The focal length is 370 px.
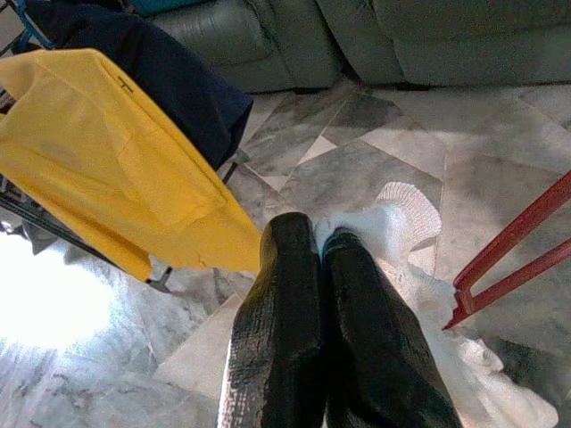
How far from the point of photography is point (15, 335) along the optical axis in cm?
137.9

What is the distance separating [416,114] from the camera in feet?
3.617

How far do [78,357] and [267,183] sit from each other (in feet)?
2.759

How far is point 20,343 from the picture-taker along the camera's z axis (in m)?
1.335

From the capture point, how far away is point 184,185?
55.1cm

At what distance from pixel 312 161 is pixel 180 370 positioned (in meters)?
0.736

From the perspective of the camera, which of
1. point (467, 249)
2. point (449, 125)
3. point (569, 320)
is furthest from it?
point (449, 125)

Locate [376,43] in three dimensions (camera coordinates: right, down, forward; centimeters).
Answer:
(26.1, -49.7, 103.8)

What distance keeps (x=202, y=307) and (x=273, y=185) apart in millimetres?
449

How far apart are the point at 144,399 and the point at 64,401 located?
32.3 cm

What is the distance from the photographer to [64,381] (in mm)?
1129

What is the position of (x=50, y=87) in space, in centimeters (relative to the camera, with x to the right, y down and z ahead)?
(-31.3, -16.6, 46.9)

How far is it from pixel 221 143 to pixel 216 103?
0.061 m

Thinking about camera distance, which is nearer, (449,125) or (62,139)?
(62,139)

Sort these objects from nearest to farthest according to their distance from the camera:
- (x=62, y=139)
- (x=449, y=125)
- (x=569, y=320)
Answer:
1. (x=62, y=139)
2. (x=569, y=320)
3. (x=449, y=125)

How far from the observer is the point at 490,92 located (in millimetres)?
1027

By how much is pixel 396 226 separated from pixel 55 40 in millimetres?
592

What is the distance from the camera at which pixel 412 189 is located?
124 mm

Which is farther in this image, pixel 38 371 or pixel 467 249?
pixel 38 371

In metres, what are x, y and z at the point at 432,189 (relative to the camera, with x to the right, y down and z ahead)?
(0.381, -0.063, 0.939)

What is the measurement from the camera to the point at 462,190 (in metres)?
0.904

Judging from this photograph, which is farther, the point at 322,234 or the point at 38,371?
the point at 38,371

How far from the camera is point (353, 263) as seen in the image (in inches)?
2.83
